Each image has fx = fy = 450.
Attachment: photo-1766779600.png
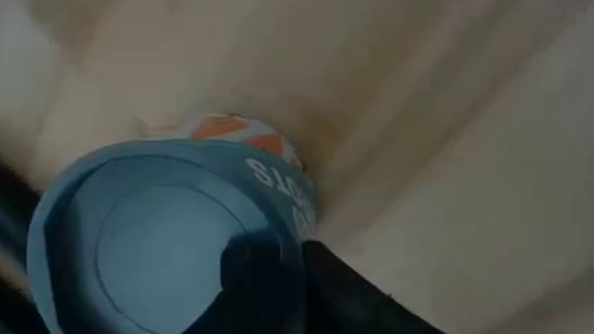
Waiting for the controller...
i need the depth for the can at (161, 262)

From the look of it, the can at (161, 262) is 10.7 centimeters from the camera.

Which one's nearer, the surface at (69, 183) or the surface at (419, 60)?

Of the surface at (69, 183) and the surface at (419, 60), the shallower in depth is the surface at (69, 183).

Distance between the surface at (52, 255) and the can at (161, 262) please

Measured point to point, the surface at (52, 255) and the can at (161, 262) are 2.7 centimeters apart.

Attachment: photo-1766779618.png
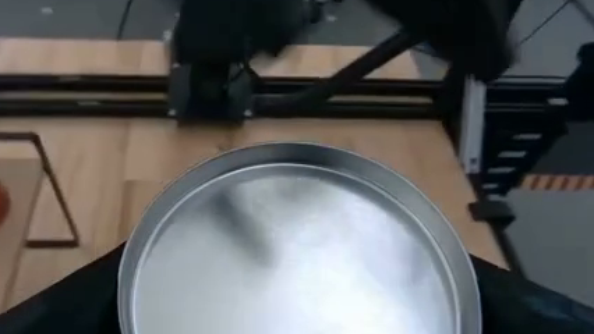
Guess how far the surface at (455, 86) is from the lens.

The depth of the surface at (455, 86) is 69.9 centimeters.

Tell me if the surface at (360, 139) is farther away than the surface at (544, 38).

no

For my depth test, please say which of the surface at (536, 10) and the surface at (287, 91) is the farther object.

Of the surface at (536, 10) and the surface at (287, 91), the camera is farther from the surface at (536, 10).

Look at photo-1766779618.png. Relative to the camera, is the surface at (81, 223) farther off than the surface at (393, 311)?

yes

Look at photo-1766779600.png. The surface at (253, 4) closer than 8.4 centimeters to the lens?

no

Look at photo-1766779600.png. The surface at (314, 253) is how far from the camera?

The camera depth at the surface at (314, 253) is 9.8 centimeters.

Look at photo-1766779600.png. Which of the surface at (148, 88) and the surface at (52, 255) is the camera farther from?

Comparing the surface at (148, 88) with the surface at (52, 255), the object at greater depth is the surface at (148, 88).

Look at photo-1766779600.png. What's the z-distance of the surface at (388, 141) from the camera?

Measured from the camera, the surface at (388, 141) is 14.0 centimeters away.

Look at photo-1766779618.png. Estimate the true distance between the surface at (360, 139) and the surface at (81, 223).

Taking depth into account, the surface at (360, 139) and the surface at (81, 223) are 40.4 centimeters apart.

